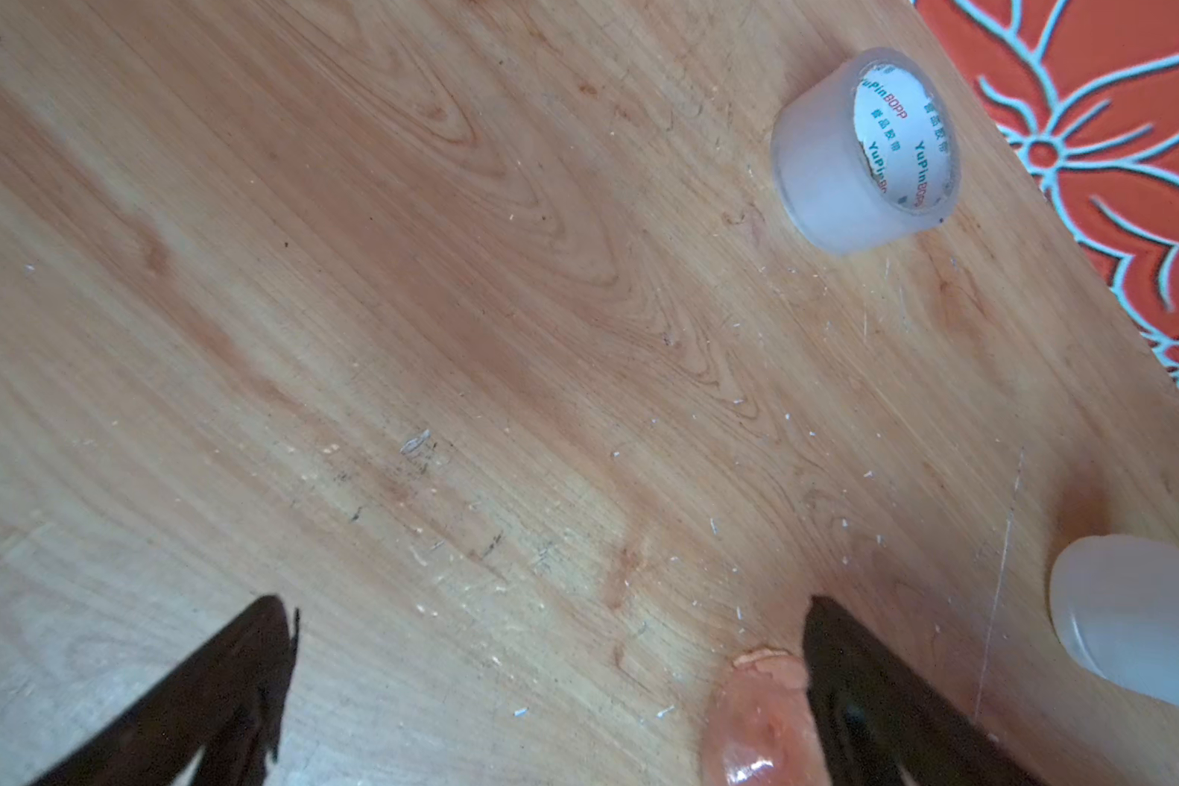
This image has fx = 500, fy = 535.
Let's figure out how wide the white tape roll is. Roughly 10.0 cm.
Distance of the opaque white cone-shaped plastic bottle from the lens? 28.4 cm or so.
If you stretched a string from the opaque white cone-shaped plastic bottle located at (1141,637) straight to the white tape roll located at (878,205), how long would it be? approx 28.2 cm
